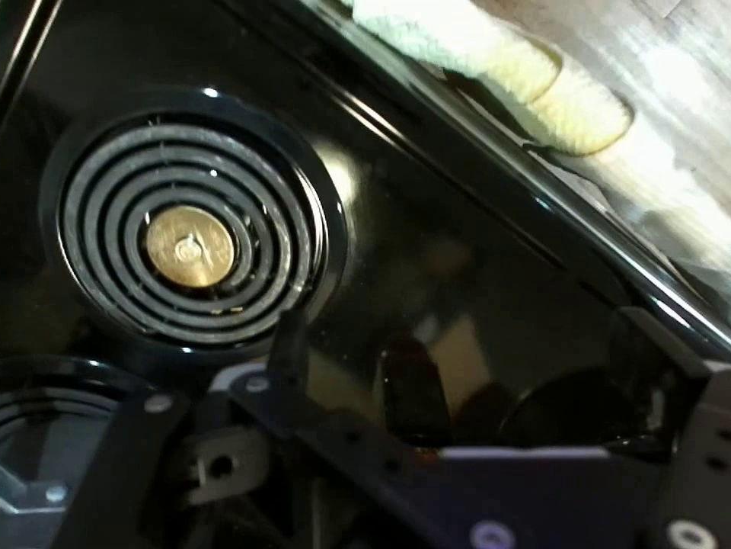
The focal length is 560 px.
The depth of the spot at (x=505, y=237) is 36.0 centimetres.
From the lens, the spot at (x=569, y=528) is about 8.1 centimetres away.
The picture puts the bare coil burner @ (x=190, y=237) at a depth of 33.4 centimetres.
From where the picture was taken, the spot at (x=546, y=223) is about 35.5 centimetres away.
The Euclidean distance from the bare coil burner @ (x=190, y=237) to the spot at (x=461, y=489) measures 28.8 centimetres.
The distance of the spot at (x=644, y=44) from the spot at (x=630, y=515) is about 132.3 centimetres.
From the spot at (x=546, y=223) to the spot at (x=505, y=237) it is 2.7 centimetres.
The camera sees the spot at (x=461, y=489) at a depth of 7.7 centimetres.
